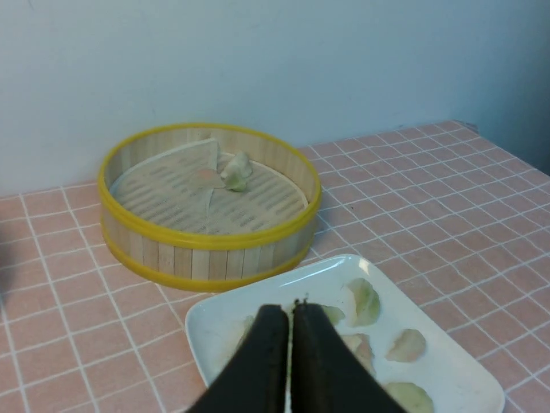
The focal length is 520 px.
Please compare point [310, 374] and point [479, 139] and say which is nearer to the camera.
point [310, 374]
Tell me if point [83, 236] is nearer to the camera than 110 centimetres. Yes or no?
yes
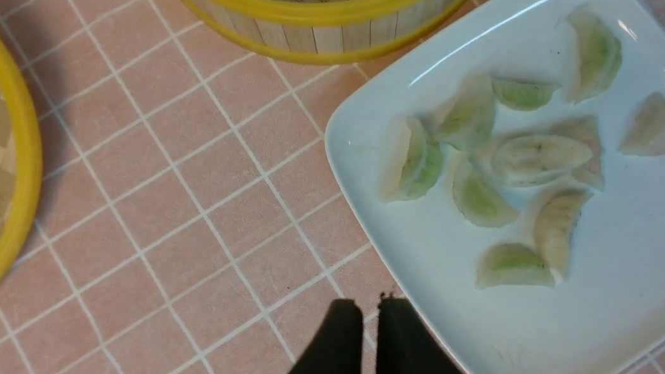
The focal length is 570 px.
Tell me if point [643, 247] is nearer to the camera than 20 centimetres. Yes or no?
no
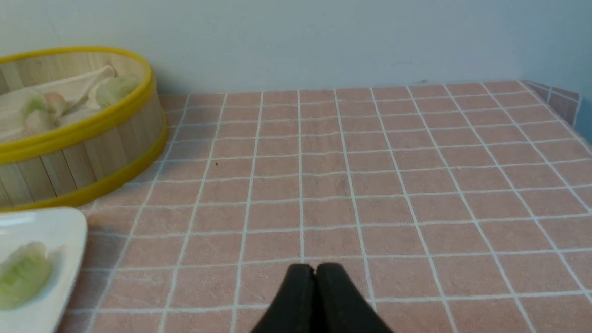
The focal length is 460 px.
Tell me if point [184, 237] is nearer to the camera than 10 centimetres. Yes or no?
no
